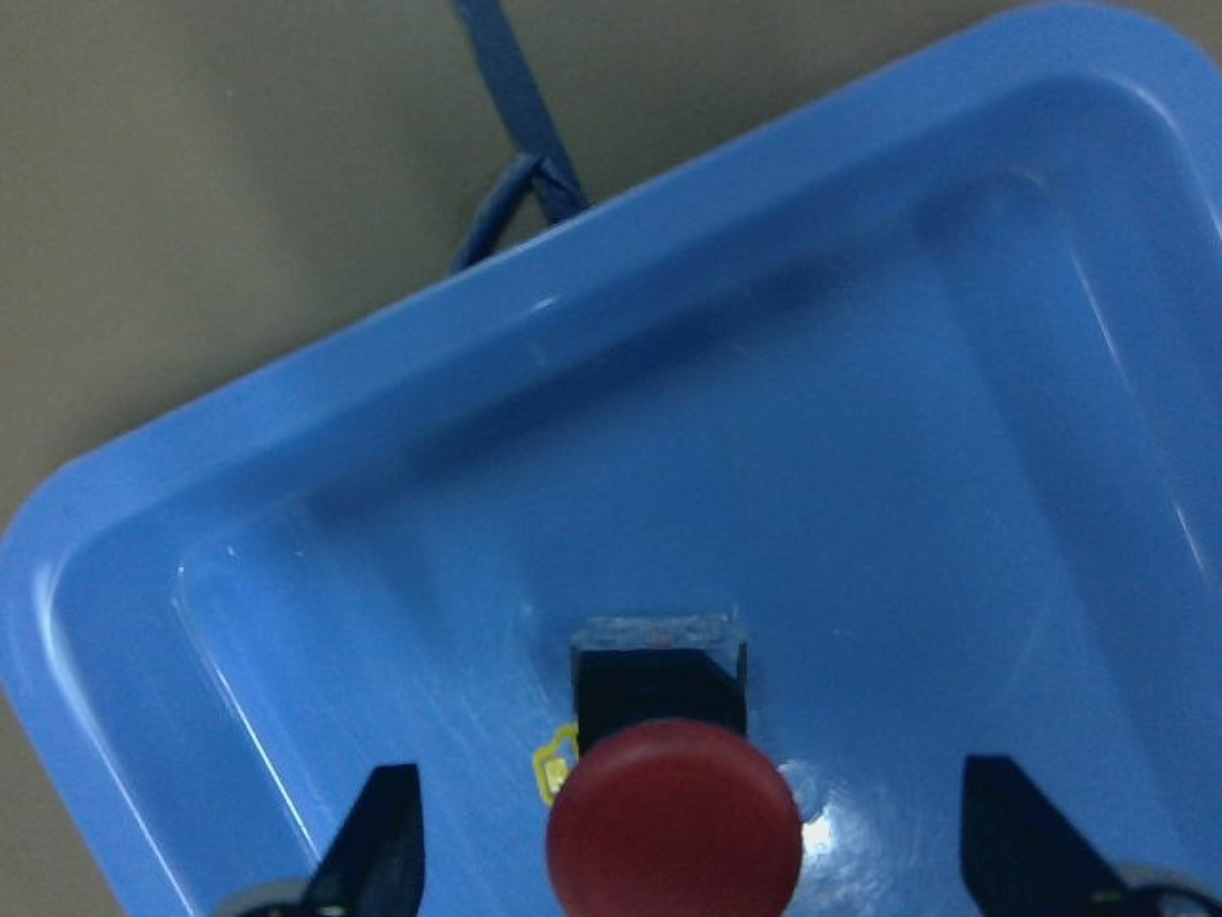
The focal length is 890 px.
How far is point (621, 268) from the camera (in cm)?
15.8
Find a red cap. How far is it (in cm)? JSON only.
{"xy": [676, 822], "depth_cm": 15.1}
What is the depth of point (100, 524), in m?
0.166
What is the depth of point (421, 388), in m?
0.171
